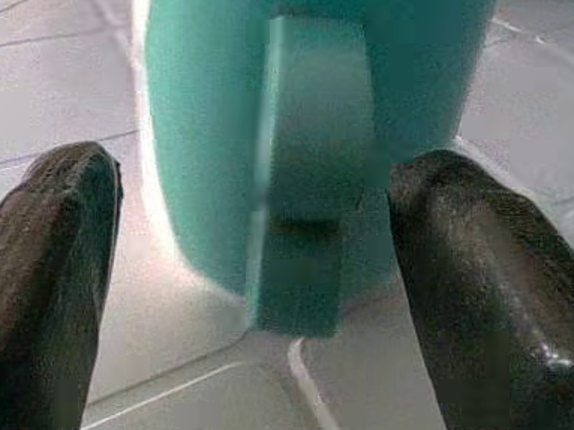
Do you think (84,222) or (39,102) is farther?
(39,102)

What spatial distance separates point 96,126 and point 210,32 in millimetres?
129

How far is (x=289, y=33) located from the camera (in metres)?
0.097

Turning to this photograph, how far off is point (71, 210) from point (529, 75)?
27.7 centimetres

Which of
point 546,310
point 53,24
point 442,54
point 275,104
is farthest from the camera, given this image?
point 53,24

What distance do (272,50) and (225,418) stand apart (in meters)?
0.079

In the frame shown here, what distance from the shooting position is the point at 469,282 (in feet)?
0.246

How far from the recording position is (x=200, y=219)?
140mm

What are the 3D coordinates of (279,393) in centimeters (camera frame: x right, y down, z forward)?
(-0.2, 3.9, 14.1)

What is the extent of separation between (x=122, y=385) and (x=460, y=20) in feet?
0.341

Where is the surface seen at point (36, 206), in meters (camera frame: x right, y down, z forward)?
(-0.030, -0.001, 0.072)

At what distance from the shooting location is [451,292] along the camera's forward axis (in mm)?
80

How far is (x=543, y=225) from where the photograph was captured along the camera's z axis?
7.5cm

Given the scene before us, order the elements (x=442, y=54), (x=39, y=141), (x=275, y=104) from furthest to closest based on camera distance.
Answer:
(x=39, y=141) → (x=442, y=54) → (x=275, y=104)

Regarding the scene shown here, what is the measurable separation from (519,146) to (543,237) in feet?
0.602

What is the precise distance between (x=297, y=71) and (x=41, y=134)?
15.5 cm

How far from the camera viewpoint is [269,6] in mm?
102

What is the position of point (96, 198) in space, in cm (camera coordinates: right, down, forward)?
(-2.7, -0.2, 8.4)

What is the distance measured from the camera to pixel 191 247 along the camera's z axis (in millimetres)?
148

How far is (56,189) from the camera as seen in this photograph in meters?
0.076

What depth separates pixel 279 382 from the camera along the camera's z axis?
0.468ft

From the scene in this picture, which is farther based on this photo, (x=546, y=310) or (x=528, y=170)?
(x=528, y=170)

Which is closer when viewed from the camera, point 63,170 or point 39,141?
point 63,170
